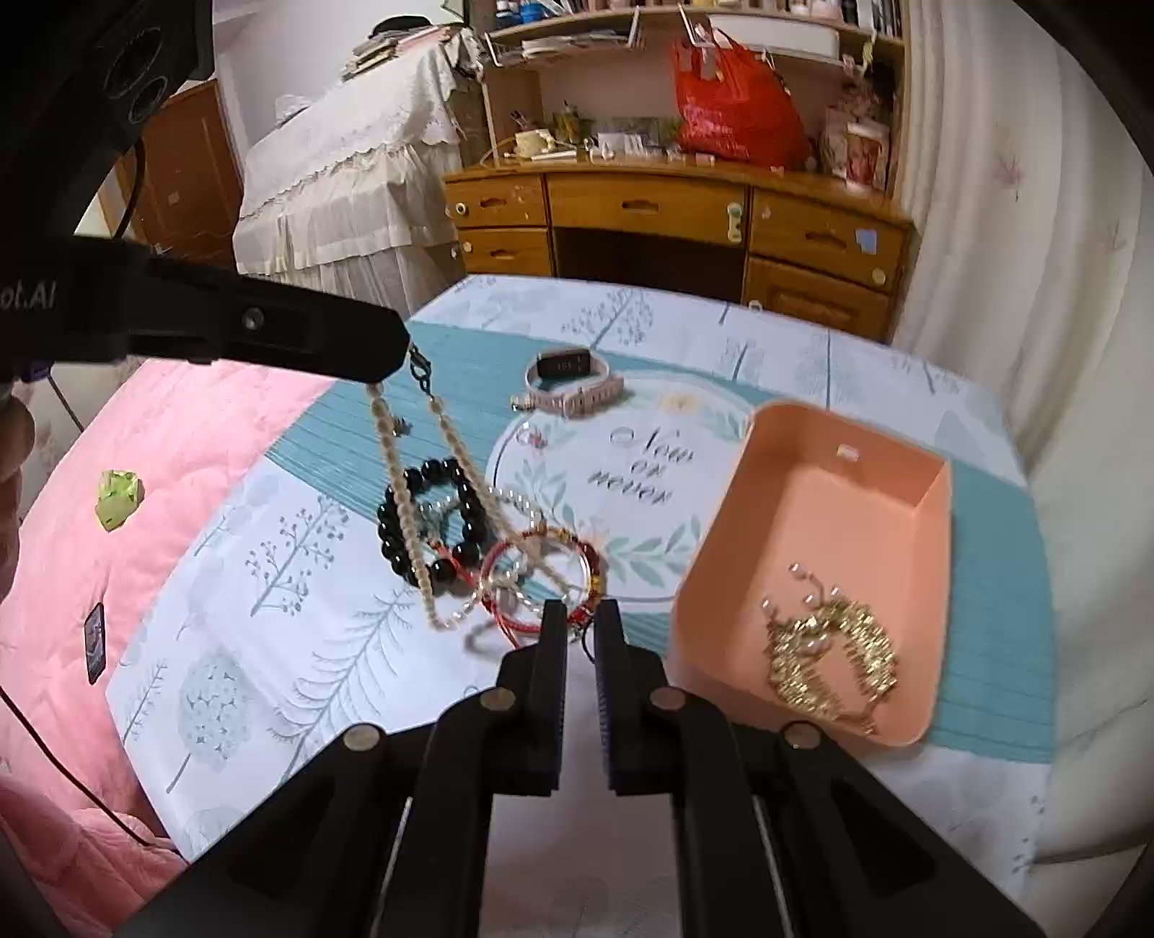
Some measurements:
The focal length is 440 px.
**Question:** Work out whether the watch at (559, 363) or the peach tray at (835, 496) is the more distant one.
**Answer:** The watch.

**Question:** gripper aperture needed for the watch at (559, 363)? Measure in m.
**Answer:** 0.077 m.

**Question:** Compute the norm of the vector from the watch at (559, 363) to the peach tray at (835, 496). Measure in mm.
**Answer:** 228 mm.

